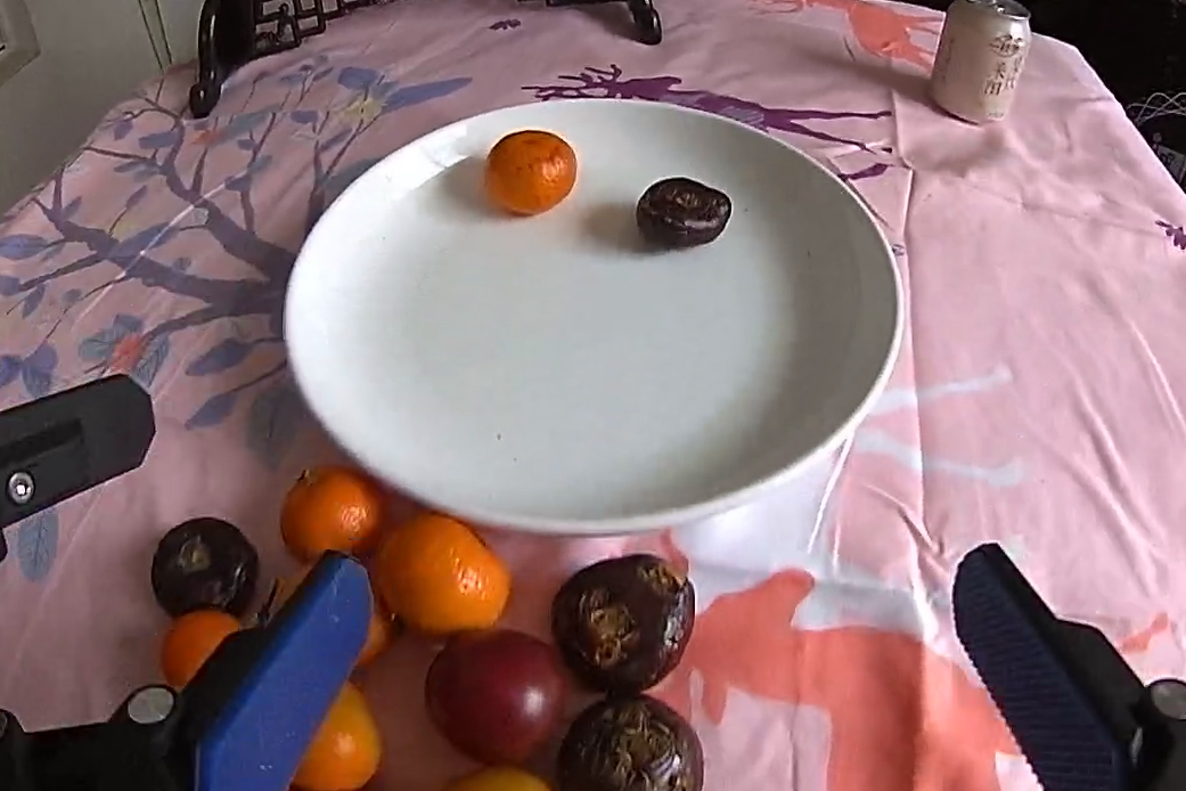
Camera-to-dark brown fruit located at column 629, row 765 range, in cm? Round it.
16 cm
How wide must the gripper open to fit around the dull orange fruit located at column 534, row 163, in cm? Round it.
4 cm
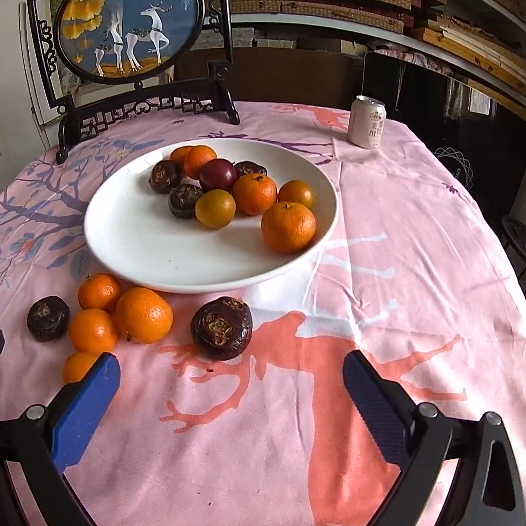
Camera-to-drink can located at column 368, row 113 range, in cm? Round it.
35 cm
How wide must the gripper open to fit around the dark wrinkled fruit located at column 220, row 328, in cm? Round it.
4 cm
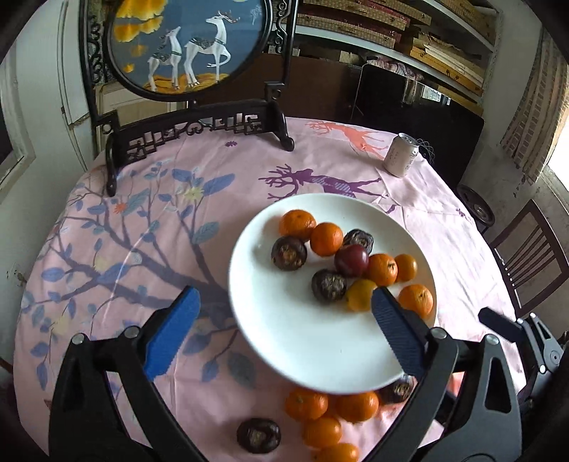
Camera-to-small oval orange fruit located at column 305, row 404 range, in cm? Round it.
14 cm
How wide must the gripper open to fit around the dark brown wrinkled fruit located at column 289, row 251, in cm? Round it.
4 cm
